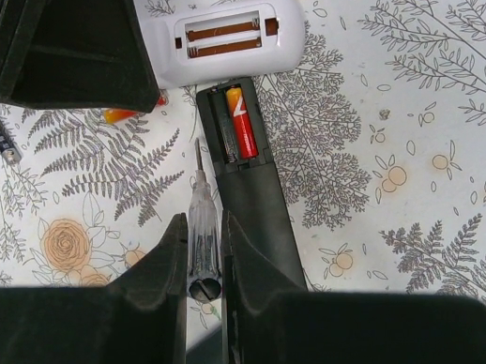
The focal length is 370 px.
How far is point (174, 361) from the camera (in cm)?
6.9
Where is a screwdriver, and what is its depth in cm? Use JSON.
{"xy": [204, 281], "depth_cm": 11.8}
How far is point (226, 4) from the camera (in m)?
0.219
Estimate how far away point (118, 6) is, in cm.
14.0
